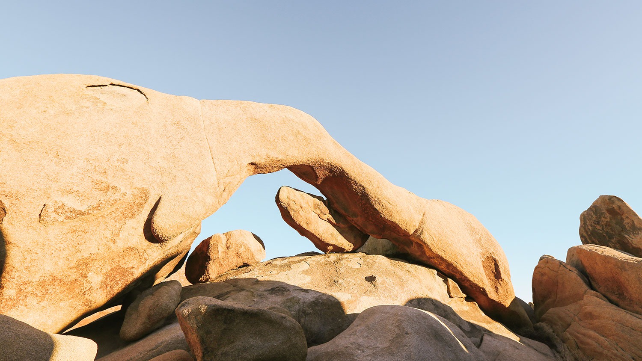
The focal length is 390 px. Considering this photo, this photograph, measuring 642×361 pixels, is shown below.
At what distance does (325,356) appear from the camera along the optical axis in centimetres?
328

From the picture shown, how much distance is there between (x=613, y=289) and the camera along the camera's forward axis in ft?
20.4

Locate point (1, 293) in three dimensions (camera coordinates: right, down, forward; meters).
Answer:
(-2.85, 1.01, 3.52)

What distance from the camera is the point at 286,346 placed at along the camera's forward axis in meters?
3.06

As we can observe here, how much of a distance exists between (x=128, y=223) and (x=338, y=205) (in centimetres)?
317

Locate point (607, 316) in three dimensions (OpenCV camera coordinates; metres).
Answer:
(4.28, 2.03, 5.88)

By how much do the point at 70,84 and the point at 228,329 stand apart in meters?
3.31

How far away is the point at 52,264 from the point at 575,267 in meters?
7.83

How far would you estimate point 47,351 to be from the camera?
296 centimetres

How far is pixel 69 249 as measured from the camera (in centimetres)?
380

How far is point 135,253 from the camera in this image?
4.20 m

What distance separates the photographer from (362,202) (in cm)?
608

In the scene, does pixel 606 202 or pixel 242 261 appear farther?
pixel 606 202

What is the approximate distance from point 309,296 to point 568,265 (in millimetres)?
4999

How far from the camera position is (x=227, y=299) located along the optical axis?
4734 mm

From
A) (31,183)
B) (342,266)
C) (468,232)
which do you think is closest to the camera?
(31,183)

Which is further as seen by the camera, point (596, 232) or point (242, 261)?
point (596, 232)

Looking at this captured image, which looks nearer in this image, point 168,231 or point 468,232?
point 168,231

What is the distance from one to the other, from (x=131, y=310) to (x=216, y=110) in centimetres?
257

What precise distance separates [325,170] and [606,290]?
4.91 meters

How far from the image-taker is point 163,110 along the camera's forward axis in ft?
15.6

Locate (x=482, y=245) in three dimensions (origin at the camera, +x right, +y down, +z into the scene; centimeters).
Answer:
(281, 114, 688)

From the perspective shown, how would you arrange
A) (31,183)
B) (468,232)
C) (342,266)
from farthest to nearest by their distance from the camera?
(468,232) → (342,266) → (31,183)
